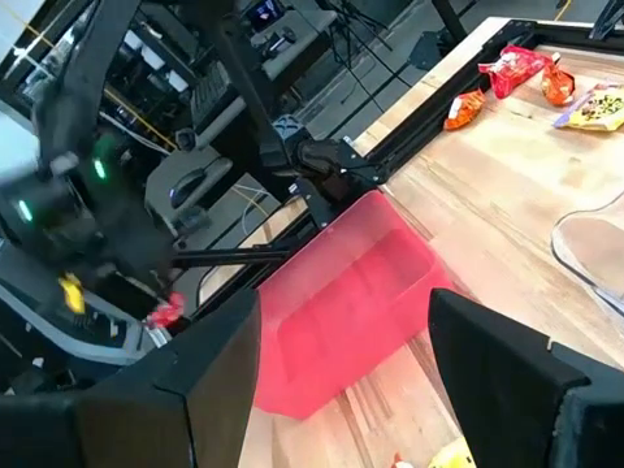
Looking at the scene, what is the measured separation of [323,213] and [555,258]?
360 mm

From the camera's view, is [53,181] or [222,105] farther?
[222,105]

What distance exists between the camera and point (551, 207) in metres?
0.437

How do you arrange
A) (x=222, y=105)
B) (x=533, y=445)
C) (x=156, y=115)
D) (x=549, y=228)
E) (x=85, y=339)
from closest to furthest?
(x=533, y=445), (x=549, y=228), (x=222, y=105), (x=85, y=339), (x=156, y=115)

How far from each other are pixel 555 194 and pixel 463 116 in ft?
0.684

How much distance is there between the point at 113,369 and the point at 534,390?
6.261 ft

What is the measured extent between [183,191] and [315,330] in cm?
68.3

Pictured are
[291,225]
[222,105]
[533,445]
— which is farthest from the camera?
[222,105]

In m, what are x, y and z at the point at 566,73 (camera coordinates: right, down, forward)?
(0.313, -0.198, 0.517)

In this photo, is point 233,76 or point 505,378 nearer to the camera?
point 505,378

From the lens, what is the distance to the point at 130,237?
1.566 ft

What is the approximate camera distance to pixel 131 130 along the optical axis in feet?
9.911

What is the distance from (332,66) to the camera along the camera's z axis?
3.493 m

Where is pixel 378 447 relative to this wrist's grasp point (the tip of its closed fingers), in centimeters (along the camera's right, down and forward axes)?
(5.3, 18.5, 29.2)

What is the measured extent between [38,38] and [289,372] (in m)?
3.474

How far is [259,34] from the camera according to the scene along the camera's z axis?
1.211 metres

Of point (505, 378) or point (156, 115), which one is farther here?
point (156, 115)

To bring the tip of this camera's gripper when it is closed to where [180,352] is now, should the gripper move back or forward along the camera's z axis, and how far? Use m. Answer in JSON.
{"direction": "back", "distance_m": 0.039}

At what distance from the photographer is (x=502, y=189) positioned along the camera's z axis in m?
0.497

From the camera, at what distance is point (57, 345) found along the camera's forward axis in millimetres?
1576

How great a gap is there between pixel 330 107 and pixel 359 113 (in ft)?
1.548

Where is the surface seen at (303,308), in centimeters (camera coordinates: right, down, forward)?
(-1.2, 10.8, 60.9)

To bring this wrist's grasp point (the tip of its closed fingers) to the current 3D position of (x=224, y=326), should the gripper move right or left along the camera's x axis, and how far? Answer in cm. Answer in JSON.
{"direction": "left", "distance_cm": 2.7}

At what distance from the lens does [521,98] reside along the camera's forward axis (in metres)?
0.570

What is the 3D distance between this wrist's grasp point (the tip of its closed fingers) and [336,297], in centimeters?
47.4

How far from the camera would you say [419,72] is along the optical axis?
8.728 feet

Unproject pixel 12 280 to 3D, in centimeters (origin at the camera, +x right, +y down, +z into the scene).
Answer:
(-110.5, 17.0, 154.0)
